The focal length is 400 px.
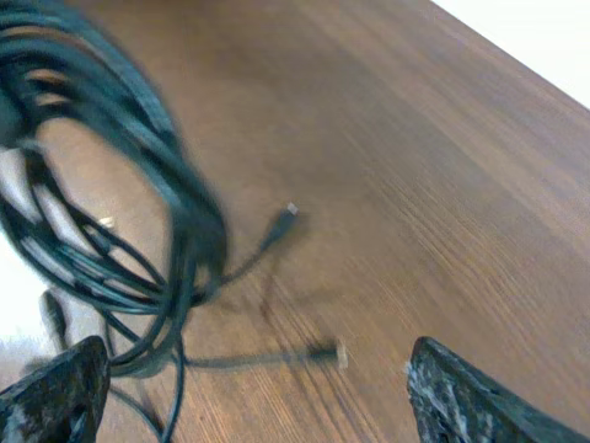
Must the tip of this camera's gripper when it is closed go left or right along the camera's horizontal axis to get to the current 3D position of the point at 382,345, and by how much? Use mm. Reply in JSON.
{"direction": "right", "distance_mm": 80}

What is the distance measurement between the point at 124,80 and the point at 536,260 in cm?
37.2

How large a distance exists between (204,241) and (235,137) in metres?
0.316

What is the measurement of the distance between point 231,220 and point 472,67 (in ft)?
1.105

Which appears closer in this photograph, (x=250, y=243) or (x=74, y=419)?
(x=74, y=419)

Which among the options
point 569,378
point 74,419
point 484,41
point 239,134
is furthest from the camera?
point 484,41

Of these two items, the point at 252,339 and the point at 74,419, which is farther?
the point at 252,339

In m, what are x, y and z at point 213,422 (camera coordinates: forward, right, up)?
(0.304, -0.064, -0.156)

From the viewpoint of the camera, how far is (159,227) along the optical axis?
0.384 m

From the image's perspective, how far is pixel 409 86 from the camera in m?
0.470

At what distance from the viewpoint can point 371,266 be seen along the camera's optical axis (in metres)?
0.366

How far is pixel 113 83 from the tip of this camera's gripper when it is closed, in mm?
93

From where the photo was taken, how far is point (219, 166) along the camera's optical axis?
41.9 cm

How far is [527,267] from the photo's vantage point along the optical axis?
1.202ft

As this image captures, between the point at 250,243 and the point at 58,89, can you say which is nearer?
the point at 58,89

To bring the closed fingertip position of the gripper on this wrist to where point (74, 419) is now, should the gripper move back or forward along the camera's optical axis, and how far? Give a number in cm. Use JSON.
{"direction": "back", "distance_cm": 1.7}

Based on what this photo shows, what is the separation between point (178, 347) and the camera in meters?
0.330

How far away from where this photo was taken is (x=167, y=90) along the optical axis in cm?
47.2

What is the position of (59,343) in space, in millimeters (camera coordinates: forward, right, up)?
(330, -206, -107)

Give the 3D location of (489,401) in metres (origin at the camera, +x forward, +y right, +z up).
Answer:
(0.068, 0.032, -0.029)

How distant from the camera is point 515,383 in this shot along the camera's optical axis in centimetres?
32.1

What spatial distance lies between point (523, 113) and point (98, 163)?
1.519ft

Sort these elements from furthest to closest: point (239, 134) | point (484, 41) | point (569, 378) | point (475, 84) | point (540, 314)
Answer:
point (484, 41)
point (475, 84)
point (239, 134)
point (540, 314)
point (569, 378)

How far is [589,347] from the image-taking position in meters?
0.335

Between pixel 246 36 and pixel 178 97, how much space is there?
0.131 meters

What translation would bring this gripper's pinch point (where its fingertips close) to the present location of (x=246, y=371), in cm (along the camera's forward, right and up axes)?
(22.8, -3.1, -8.7)

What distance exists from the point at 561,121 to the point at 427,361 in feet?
1.493
